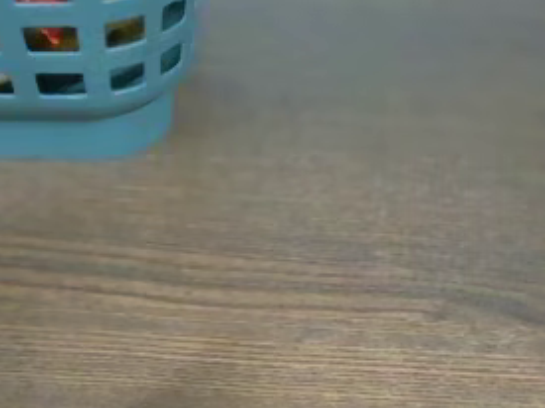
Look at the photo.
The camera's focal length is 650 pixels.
The distance between the lens and the spot at pixel (429, 373) is 25.3 cm.
A string stretched from the spot at pixel (173, 74) to the spot at pixel (201, 381) would measure 14.9 cm.
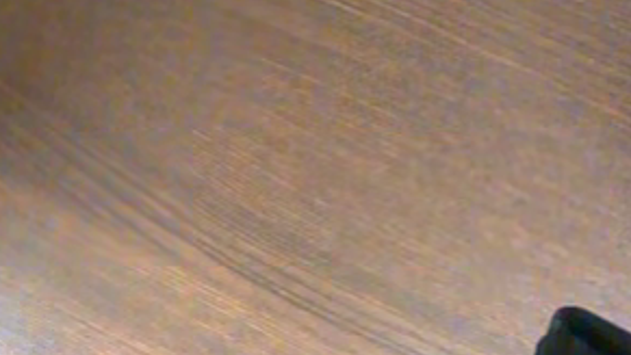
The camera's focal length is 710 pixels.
The distance between the lens and the spot at pixel (400, 117) is 40.4 cm.
A string stretched from the spot at pixel (137, 5) to the spot at pixel (53, 63) would measure 6.3 cm.
